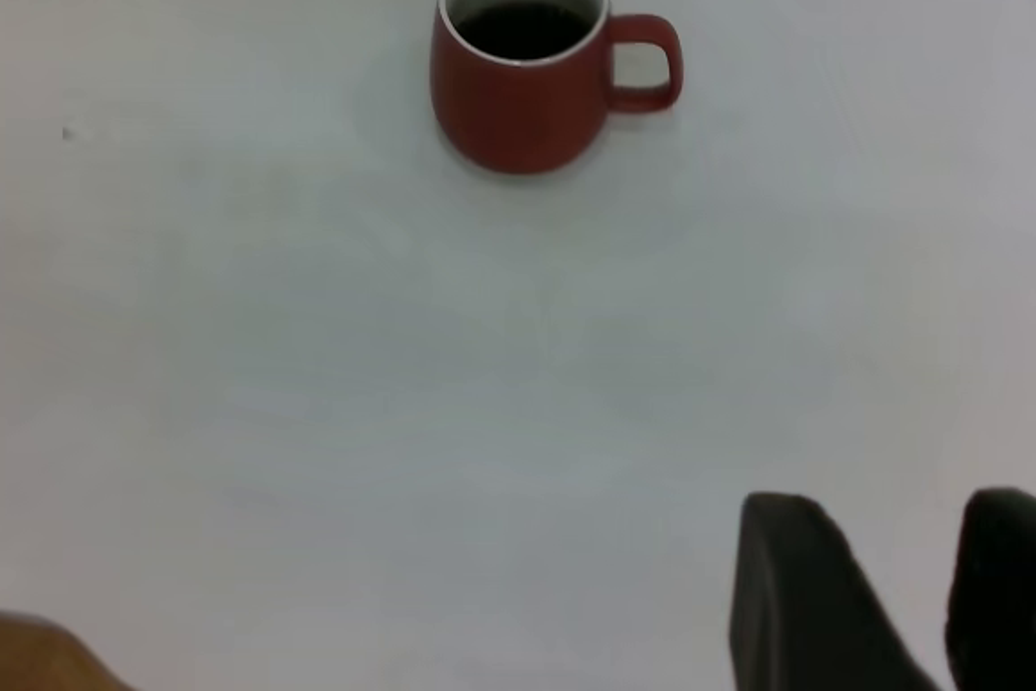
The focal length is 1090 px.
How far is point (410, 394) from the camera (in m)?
0.52
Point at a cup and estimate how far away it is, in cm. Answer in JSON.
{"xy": [516, 99], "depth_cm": 51.4}
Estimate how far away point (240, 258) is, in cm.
55.2
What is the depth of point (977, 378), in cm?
52.0
